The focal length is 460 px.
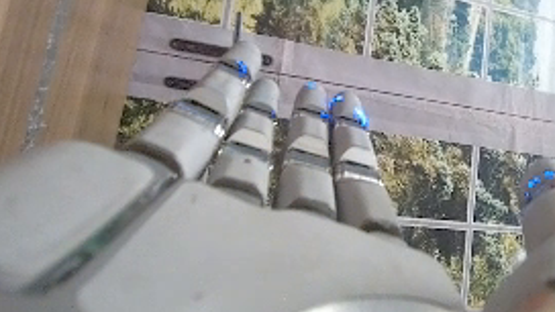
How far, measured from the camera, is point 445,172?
667mm

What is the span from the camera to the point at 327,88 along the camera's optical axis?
646mm

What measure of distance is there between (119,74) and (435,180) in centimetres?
43.7

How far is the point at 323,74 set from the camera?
2.116 feet

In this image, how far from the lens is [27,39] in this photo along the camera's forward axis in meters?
0.314

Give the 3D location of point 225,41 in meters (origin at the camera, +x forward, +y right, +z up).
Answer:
(0.630, -0.063, 0.142)

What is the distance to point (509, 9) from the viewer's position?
0.668 meters

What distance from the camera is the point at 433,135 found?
0.663 meters

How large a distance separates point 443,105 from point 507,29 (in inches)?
6.57

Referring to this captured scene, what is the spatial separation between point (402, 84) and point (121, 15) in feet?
1.222

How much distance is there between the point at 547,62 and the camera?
676mm

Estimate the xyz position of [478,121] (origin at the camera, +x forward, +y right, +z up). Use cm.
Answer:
(66.9, 31.7, 4.8)

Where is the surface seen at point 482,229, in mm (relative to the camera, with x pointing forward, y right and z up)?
(676, 321, -109)

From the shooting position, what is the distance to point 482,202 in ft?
2.212

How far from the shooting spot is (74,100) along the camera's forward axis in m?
0.426

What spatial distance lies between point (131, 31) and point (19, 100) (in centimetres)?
26.7
